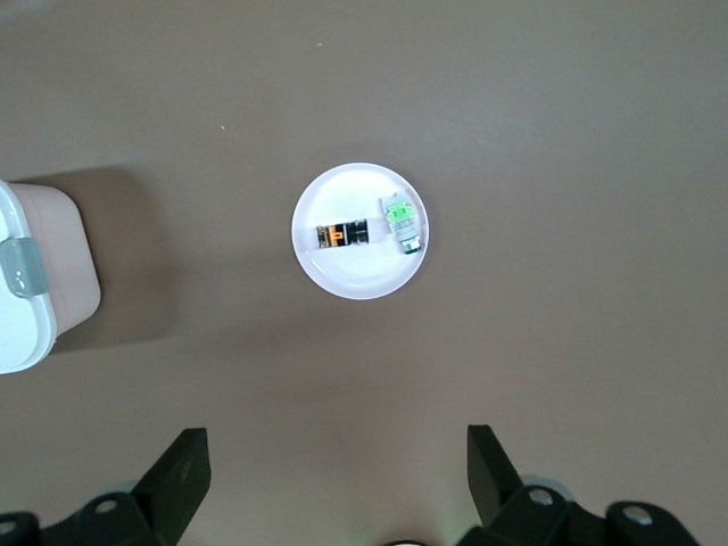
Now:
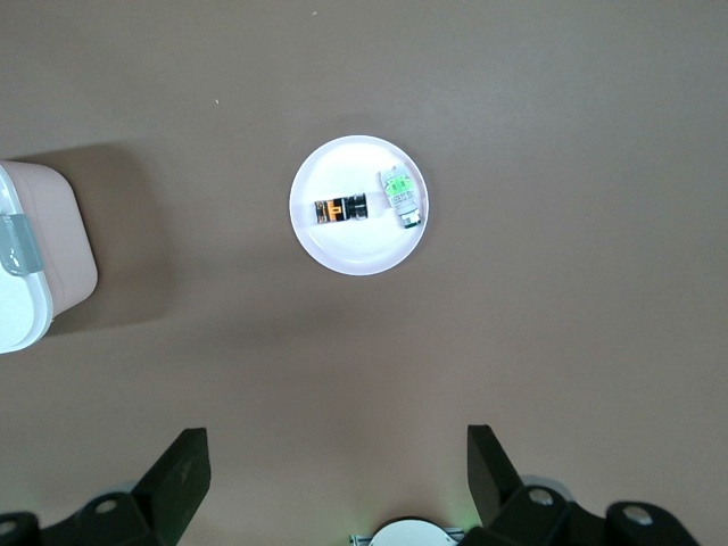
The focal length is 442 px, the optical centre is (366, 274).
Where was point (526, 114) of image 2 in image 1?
[525, 144]
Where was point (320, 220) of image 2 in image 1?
[321, 244]
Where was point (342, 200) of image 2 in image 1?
[344, 226]
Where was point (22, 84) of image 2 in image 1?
[33, 108]
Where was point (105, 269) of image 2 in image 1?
[108, 288]
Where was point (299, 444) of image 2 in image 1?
[297, 465]
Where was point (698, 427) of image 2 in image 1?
[696, 455]
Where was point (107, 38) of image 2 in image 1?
[118, 65]
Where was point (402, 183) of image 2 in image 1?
[402, 210]
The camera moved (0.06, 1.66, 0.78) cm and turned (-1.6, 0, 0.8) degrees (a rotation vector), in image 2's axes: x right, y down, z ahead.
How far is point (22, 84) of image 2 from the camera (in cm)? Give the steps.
Same point in image 1: (33, 108)
Lens distortion: small
With the camera's turn undone = (33, 108) rotated by (1.6, 0, -0.8) degrees = (27, 99)
Parallax in y = 99 − 84 = 15 px
Pixels from centre = 99 − 274 = -175 px
Depth = (focal length × move down − pixels from centre × move ahead) ÷ parallax = (442 × 1.66 − (-175) × 0.78) ÷ 15 = (733.72 − (-136.5)) ÷ 15 = 870.22 ÷ 15 = 58.0 cm
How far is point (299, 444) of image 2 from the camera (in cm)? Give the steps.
Same point in image 1: (297, 465)
Lens distortion: small
With the camera's turn undone = (297, 465) rotated by (1.6, 0, -0.8) degrees = (300, 451)
Parallax in y = 451 − 444 = 7 px, too small to triangulate
Depth by eye ≈ 68.5 cm
